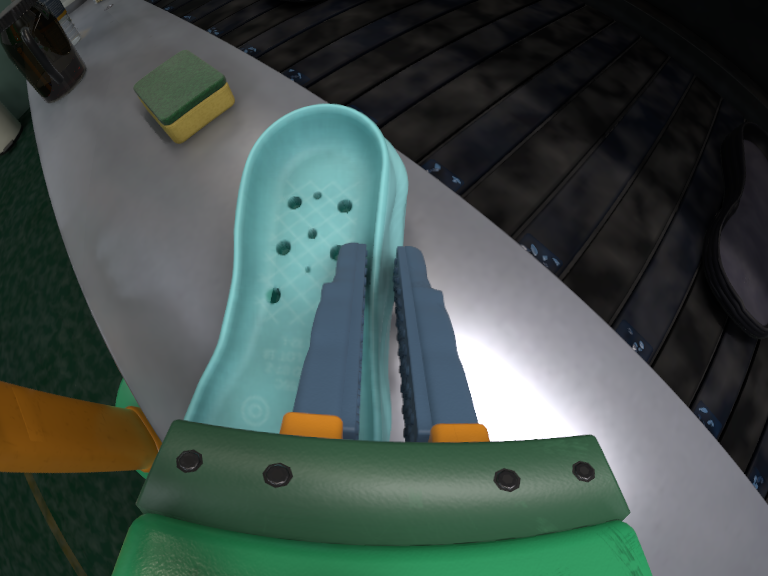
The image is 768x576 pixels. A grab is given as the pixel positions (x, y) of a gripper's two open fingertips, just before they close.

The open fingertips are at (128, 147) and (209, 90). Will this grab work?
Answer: No

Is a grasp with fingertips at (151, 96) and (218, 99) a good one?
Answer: No

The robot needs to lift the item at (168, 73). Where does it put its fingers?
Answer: [[147, 130], [227, 76]]

